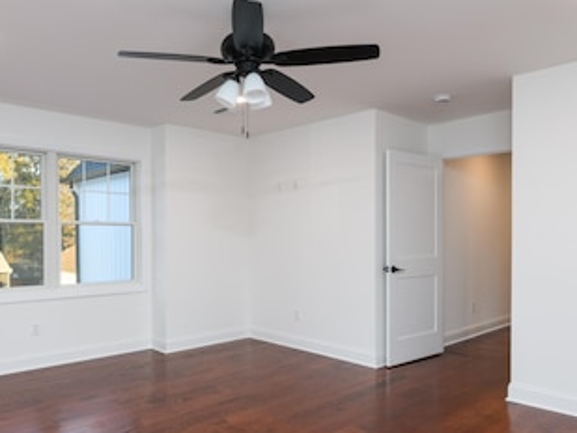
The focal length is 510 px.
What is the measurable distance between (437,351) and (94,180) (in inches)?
164

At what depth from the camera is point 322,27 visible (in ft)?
10.1

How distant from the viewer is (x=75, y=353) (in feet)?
15.9

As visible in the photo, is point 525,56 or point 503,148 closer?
point 525,56

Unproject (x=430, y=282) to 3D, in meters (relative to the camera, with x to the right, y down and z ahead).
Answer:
(1.47, 0.72, 5.55)

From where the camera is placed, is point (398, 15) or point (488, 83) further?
point (488, 83)

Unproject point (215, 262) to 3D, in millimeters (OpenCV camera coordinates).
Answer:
(-890, 552, 5896)

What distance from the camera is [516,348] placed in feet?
13.5

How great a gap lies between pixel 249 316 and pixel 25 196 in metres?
2.96

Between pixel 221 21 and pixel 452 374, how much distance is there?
12.3ft

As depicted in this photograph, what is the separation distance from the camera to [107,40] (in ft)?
10.3

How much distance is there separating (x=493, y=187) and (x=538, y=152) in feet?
9.71

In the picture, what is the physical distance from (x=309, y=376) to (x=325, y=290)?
1.08m

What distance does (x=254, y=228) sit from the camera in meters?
6.28

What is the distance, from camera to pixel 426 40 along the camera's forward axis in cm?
339

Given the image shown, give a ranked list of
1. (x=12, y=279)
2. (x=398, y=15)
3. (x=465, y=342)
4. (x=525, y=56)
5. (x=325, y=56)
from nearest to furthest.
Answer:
(x=325, y=56) → (x=398, y=15) → (x=525, y=56) → (x=12, y=279) → (x=465, y=342)

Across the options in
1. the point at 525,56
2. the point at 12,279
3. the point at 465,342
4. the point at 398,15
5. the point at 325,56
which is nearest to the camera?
the point at 325,56

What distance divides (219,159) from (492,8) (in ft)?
11.8

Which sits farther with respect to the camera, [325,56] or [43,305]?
[43,305]

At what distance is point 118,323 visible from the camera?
207 inches

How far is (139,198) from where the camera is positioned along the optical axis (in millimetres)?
5579

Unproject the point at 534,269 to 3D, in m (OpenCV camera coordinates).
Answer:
(1.84, 0.42, 4.06)

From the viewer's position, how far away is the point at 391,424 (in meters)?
3.52
